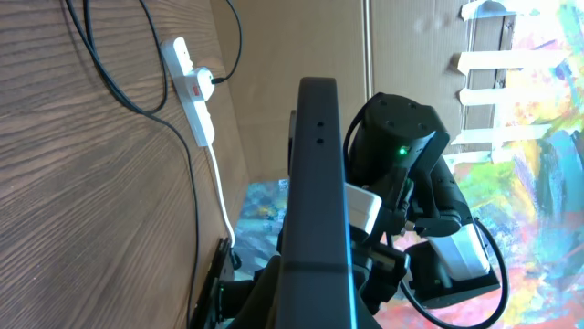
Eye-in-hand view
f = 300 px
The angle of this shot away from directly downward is 86°.
